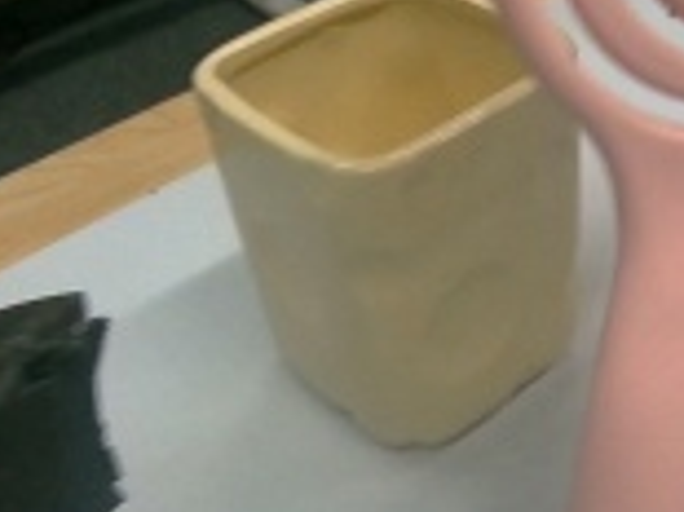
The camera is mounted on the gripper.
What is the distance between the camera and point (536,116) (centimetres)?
approx. 24.1 cm
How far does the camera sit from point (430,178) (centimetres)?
approx. 22.7 cm
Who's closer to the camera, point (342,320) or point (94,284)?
point (342,320)
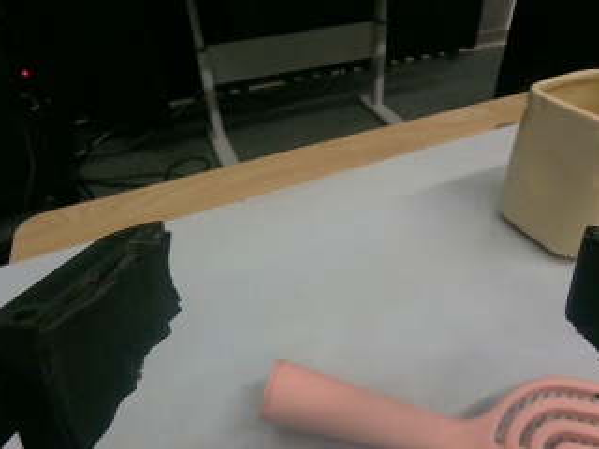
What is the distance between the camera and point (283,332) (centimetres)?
approx. 26.1 cm
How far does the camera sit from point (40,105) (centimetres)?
approx. 143.4 cm
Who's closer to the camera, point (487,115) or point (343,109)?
point (487,115)
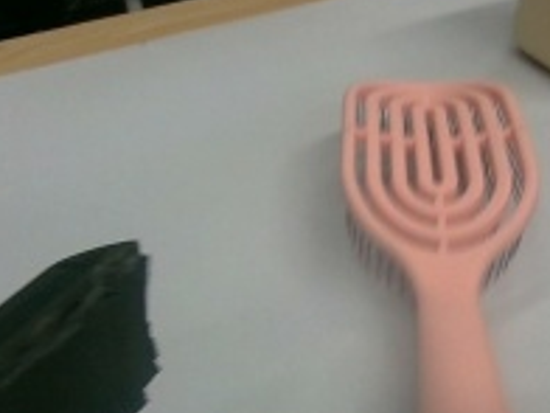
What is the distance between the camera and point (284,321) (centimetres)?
approx. 21.7 cm
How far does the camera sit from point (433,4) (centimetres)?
approx. 40.8 cm
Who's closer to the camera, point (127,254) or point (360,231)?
point (127,254)
